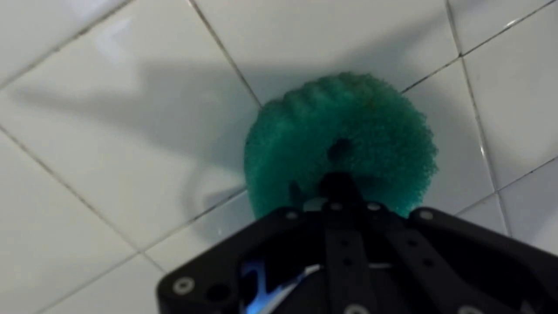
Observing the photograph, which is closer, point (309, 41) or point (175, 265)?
point (309, 41)

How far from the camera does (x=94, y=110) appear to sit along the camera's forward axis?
0.514ft

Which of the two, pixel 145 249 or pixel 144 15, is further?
pixel 145 249

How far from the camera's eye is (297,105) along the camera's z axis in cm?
15.1

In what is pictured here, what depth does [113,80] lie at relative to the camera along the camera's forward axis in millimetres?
153

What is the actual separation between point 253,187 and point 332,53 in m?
0.080

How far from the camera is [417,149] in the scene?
153mm

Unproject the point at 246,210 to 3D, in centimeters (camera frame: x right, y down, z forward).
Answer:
(-2.1, 3.3, 19.7)

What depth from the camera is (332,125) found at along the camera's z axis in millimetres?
145

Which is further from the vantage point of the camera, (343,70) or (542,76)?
(542,76)

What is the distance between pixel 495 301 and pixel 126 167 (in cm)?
16.7

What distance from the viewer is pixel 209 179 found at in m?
0.183

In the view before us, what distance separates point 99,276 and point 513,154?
27.9 cm

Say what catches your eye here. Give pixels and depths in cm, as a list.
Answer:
- white tiled counter (87, 165): 16.7 cm

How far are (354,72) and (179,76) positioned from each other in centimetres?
9.1

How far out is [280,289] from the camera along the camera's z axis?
0.378ft

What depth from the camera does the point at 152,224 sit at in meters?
0.189

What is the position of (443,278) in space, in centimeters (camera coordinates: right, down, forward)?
(4.1, 3.0, 8.0)
